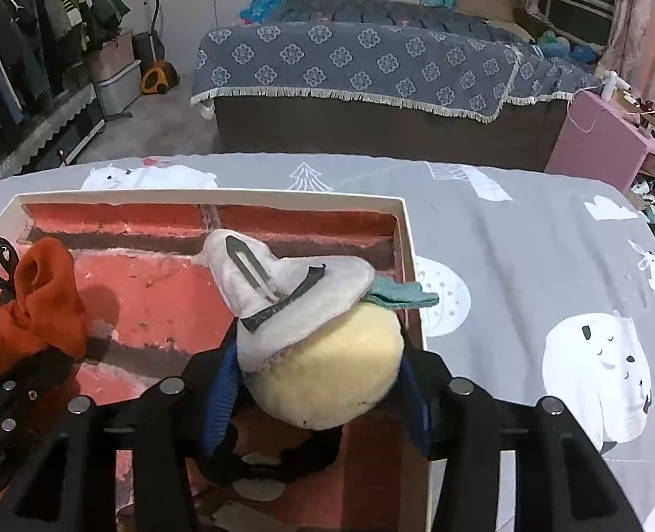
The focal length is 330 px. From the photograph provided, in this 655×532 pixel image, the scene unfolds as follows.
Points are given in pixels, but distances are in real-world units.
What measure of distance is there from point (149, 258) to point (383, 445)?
176 mm

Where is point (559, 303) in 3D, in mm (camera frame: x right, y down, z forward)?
(149, 27, 169)

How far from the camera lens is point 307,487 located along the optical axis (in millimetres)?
115

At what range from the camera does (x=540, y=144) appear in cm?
127.5

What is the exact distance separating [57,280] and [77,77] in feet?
8.081

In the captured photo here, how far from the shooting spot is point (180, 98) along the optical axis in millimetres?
2143

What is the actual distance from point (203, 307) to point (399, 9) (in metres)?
2.915

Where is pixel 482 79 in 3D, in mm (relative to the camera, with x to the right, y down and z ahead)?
(634, -732, 1040)

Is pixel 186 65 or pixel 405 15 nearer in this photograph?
pixel 405 15

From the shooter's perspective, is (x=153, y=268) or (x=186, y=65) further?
(x=186, y=65)

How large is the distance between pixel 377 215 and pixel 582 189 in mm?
245

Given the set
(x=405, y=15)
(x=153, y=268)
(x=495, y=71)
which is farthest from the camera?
(x=405, y=15)

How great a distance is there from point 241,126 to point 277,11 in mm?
1383

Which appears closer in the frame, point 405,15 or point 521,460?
point 521,460

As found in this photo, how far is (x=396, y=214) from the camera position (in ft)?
0.607

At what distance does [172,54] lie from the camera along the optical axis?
7.948 feet

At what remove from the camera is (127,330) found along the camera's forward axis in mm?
158

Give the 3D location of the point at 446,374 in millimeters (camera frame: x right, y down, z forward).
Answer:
(34, 31, 85)

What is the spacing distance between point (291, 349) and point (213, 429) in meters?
0.033

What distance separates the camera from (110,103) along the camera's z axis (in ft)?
6.211

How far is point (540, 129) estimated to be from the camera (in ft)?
3.962

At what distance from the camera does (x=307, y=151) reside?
128.1 cm

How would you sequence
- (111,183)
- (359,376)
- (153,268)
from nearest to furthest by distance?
(359,376) → (153,268) → (111,183)
